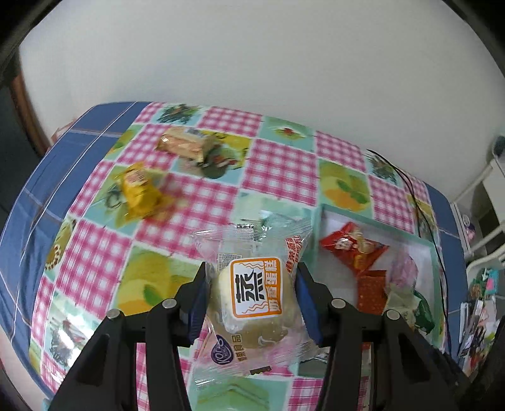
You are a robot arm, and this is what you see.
* **the orange-and-white label @ (256, 279) grasp width:** 0.024 meters
* **the orange-and-white label @ (256, 279) z-depth:** 0.089 meters
